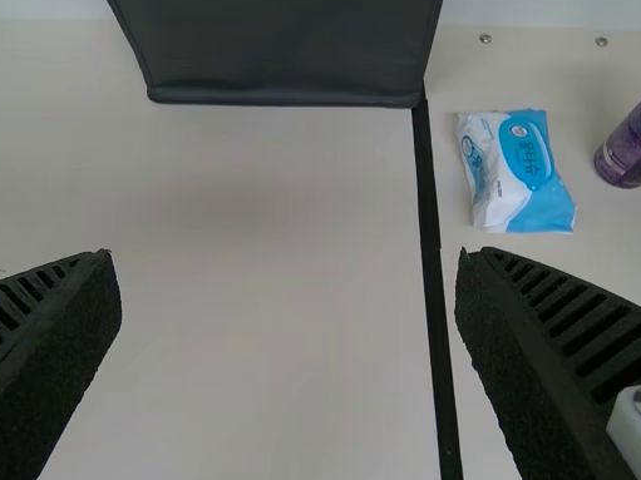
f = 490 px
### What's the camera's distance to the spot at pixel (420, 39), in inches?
18.2 inches

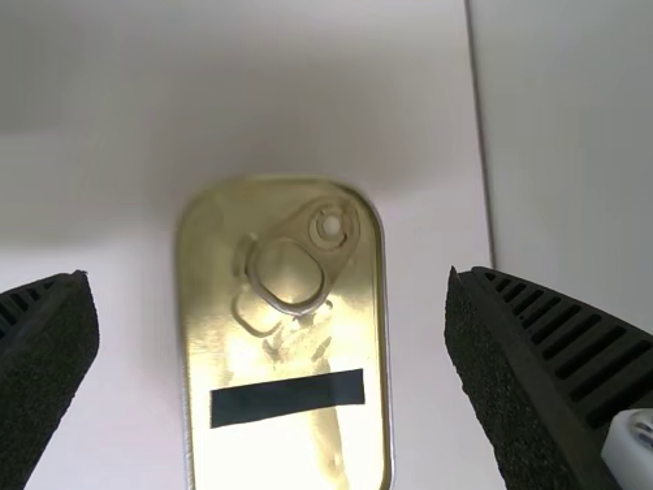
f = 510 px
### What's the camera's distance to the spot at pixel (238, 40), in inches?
6.8 inches

